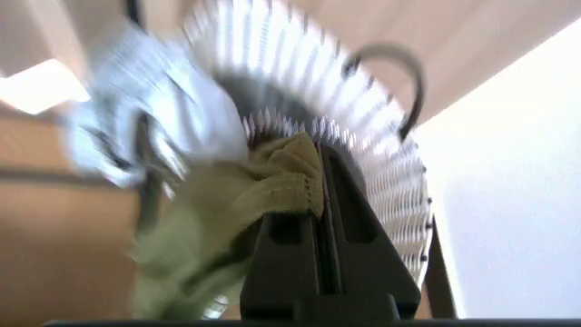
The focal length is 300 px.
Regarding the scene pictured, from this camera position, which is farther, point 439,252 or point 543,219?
point 439,252

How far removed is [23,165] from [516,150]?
110.3 cm

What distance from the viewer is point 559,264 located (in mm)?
603

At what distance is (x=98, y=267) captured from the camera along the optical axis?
1.925ft

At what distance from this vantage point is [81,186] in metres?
0.62

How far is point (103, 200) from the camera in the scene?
0.63 metres

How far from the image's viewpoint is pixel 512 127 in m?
0.71

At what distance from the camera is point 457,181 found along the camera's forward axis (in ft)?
2.71

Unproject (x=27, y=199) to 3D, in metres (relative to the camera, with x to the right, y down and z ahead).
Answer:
(-0.525, 0.073, 0.584)

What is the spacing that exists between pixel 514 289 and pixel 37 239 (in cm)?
102.9

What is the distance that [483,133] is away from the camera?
773 mm

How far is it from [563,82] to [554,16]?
135 mm

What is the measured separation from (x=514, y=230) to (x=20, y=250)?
1.05 m

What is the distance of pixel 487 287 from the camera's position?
28.82 inches

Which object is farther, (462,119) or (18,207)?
(462,119)

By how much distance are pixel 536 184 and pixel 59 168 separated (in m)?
1.05

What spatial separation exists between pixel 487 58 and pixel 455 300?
639 mm

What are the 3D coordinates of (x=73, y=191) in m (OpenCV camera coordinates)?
(-0.455, 0.059, 0.616)

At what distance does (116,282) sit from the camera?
0.59 m

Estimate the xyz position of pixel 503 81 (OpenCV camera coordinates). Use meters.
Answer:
(0.529, -0.202, 0.720)

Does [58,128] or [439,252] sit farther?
[439,252]
